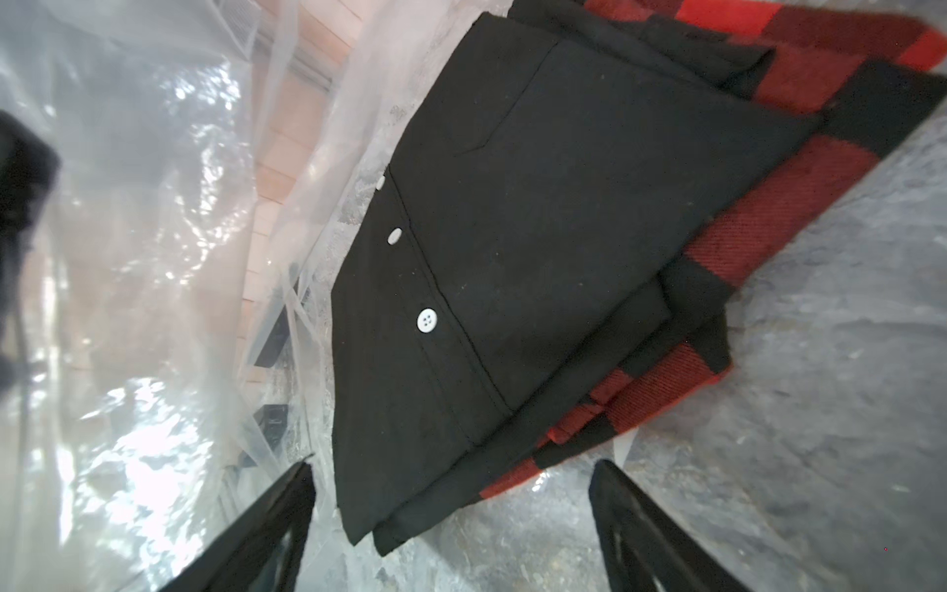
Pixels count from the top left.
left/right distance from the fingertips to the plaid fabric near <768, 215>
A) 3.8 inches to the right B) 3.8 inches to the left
A

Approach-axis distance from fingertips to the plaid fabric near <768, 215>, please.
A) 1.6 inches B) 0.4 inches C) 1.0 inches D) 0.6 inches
A

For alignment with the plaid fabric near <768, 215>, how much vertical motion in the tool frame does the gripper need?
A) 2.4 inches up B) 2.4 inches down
A

